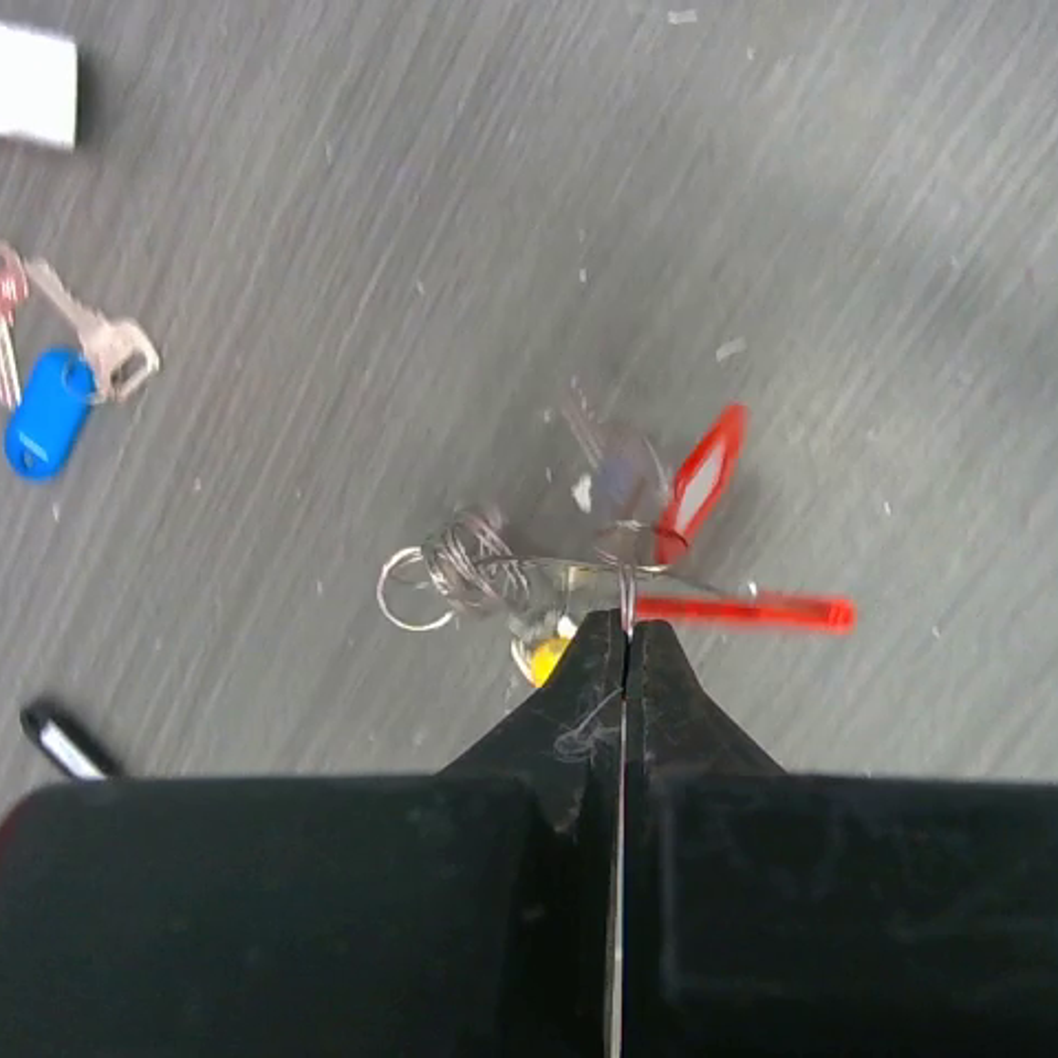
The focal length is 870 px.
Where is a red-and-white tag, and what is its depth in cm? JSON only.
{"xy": [708, 468], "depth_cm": 27.2}
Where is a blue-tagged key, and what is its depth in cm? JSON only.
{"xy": [56, 402], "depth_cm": 28.1}
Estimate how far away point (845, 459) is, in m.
0.27
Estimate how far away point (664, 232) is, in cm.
25.9
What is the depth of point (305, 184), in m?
0.26
